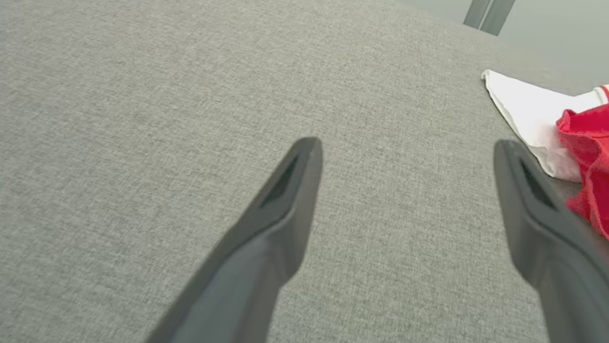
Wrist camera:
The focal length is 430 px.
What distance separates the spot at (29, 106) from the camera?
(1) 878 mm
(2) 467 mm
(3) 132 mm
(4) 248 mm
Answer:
4
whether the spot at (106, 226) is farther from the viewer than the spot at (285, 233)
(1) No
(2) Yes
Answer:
2
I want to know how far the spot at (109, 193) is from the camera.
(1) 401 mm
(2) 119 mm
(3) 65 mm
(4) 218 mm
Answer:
4
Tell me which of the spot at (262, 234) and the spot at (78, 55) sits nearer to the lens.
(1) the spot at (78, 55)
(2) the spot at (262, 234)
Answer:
2
